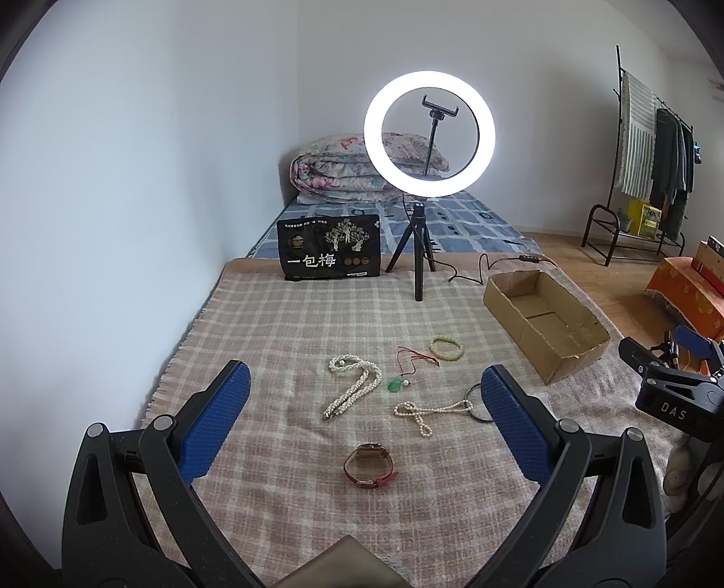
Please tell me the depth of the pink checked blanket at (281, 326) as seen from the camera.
507 mm.
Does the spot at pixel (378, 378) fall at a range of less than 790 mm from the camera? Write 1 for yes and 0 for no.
1
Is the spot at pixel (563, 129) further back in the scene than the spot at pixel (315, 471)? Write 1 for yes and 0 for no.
1
